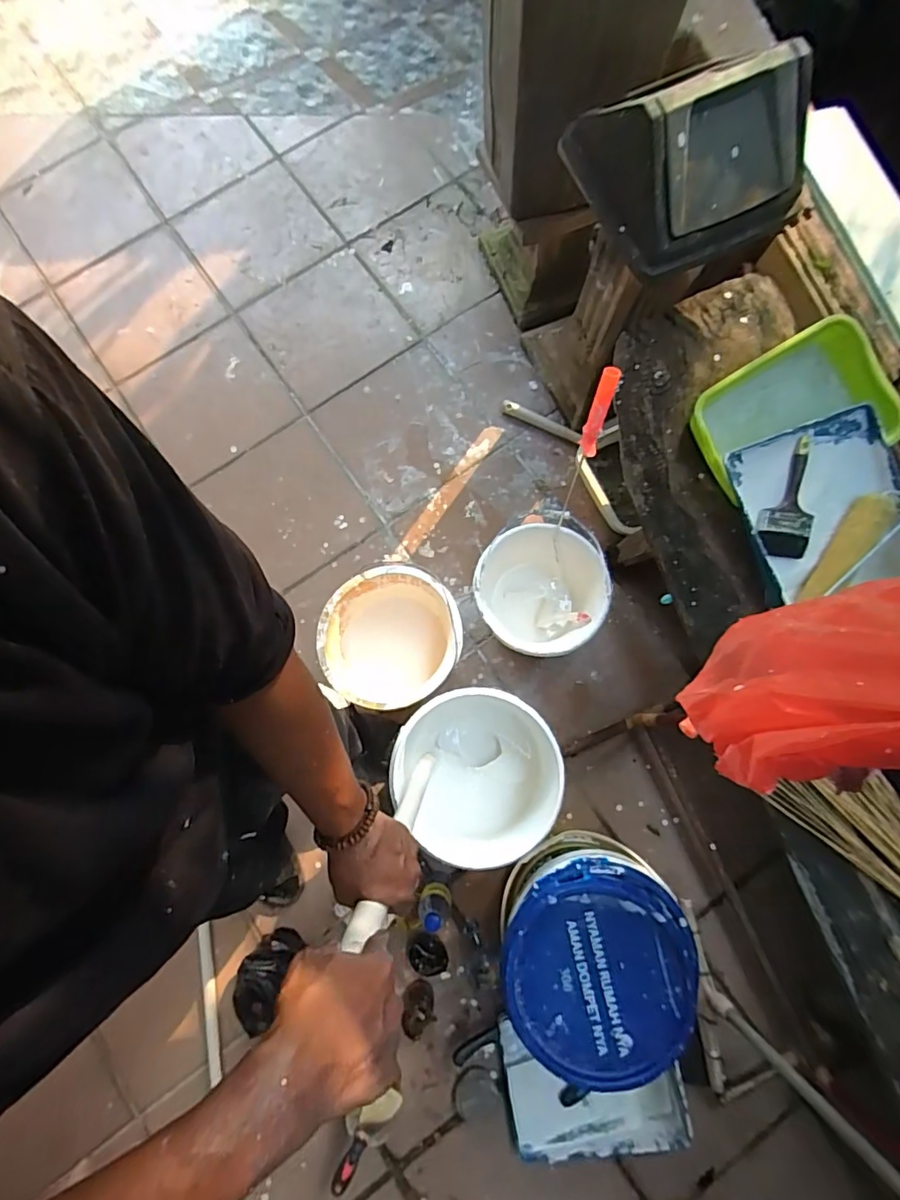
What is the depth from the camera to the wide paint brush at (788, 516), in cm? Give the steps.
Edge pixels: (800, 436), (780, 558)
Physical span across the view ≈ 22.3 cm
Apparent span = √((800 − 780)² + (558 − 436)²) = 124 px
Focal length ≈ 530 px
Depth = focal length × physical span ÷ apparent span = 530 × 22.3 ÷ 124 = 95.3 cm
